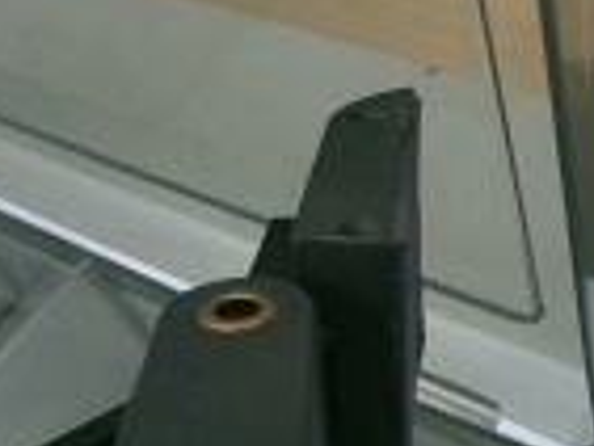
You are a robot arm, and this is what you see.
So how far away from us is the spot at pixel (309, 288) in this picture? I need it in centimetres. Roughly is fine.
8 centimetres
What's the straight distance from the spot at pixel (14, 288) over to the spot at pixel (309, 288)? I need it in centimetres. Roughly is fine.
17 centimetres
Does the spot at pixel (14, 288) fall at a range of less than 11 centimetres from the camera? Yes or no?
no
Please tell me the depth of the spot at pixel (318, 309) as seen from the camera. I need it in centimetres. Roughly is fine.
8 centimetres
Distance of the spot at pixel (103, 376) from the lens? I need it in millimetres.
191 millimetres
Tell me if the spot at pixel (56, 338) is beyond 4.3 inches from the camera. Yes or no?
yes
